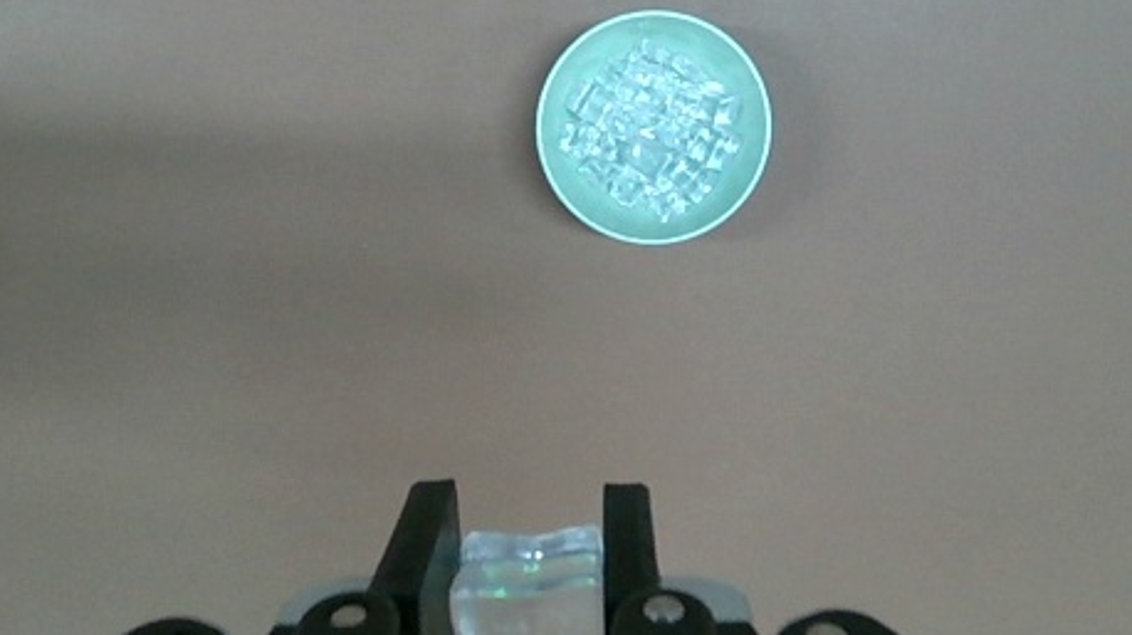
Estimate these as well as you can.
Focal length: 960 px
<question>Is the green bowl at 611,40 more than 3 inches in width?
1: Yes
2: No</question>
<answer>1</answer>
